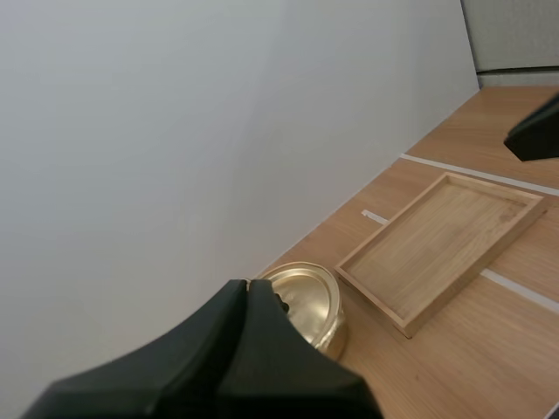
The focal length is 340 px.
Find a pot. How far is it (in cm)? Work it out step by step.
Position in the image: (306, 304)
Edges: (288, 262), (344, 348)
Size in the image = sqrt((344 - 288)^2 + (348 - 262)^2) = 103 px
True size ≈ 14.4 cm
Depth = focal length * true size / size in the image = 340 * 14.4 / 103 = 47.5 cm
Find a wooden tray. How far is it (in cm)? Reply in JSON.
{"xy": [441, 247], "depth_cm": 48.9}
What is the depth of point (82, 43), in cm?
42.2
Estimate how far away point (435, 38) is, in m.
0.67
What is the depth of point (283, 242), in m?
0.67
